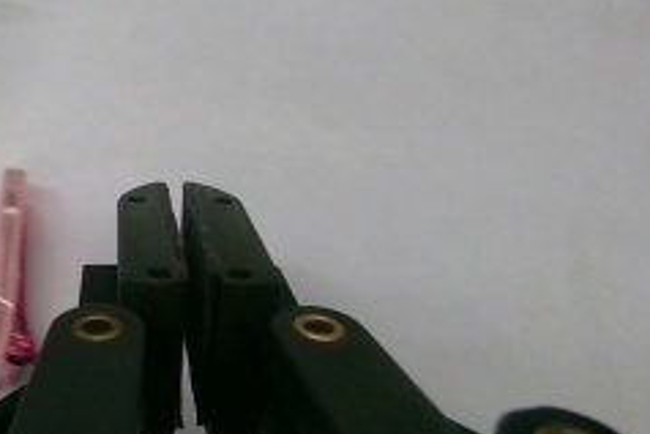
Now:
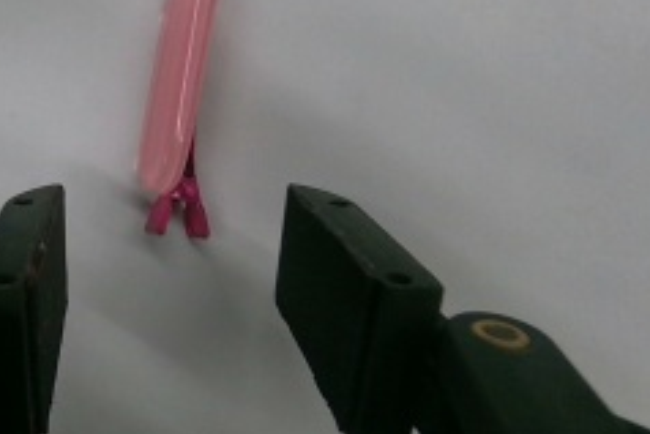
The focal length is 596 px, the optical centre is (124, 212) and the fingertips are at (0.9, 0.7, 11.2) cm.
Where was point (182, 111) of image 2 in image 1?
[12, 280]
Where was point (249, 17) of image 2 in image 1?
[69, 207]
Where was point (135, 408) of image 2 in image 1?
out of view
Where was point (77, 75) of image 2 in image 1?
out of view
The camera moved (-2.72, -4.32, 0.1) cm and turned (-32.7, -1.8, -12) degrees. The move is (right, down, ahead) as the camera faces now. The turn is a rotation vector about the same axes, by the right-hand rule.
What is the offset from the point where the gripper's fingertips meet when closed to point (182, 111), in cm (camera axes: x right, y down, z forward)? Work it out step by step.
In image 1: (12, 280)
Lens distortion: small
Corrected for the turn = (12, 280) rotated by (32.7, 1.8, 12) degrees = (46, -105)
Parallax in y = -105 - 111 = -216 px
Pixels from centre = -105 - 212 = -317 px
Depth = (focal length * move down - pixels from centre * move ahead) / parallax = (596 * (-4.32) - (-317) * 0.1) / (-216) = (-2574.72 - (-31.7)) / (-216) = -2543.02 / (-216) = 11.8 cm
Right of the camera = (x - centre x) * depth / focal length = (182 - 124) * 11.8 / 596 = 1.1 cm
Down from the camera = (y - centre y) * depth / focal length = (111 - 212) * 11.8 / 596 = -2.0 cm
Offset = (right, down, depth) - fingertips = (1.1, -2.0, 11.8) - (0.9, 0.7, 11.2) = (0.2, -2.7, 0.6) cm
Between the fingers? no
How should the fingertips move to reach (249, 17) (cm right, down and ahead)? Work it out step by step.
In image 1: (69, 207)
Lens distortion: small
Corrected for the turn = (69, 207) rotated by (32.7, 1.8, 12) degrees = (123, -187)
Parallax in y = -187 - 17 = -204 px
Pixels from centre = -187 - 212 = -399 px
Depth = (focal length * move down - pixels from centre * move ahead) / parallax = (596 * (-4.32) - (-399) * 0.1) / (-204) = (-2574.72 - (-39.9)) / (-204) = -2534.82 / (-204) = 12.4 cm
Right of the camera = (x - centre x) * depth / focal length = (249 - 124) * 12.4 / 596 = 2.6 cm
Down from the camera = (y - centre y) * depth / focal length = (17 - 212) * 12.4 / 596 = -4.1 cm
Offset = (right, down, depth) - fingertips = (2.6, -4.1, 12.4) - (0.9, 0.7, 11.2) = (1.7, -4.8, 1.2) cm
Between the fingers? no
